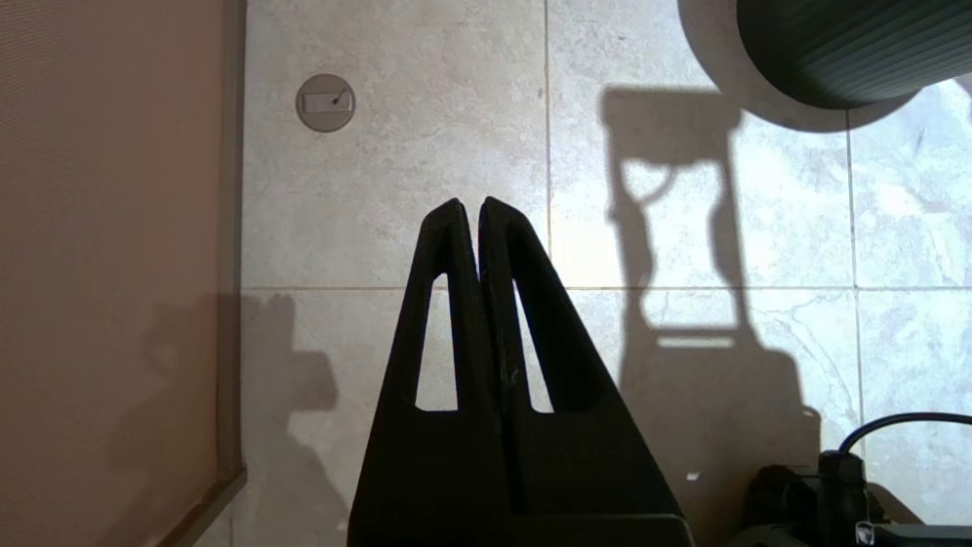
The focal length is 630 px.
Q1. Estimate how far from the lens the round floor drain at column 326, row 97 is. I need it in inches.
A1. Estimated at 24.8 in.

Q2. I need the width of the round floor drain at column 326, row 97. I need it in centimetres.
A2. Probably around 5.8 cm.

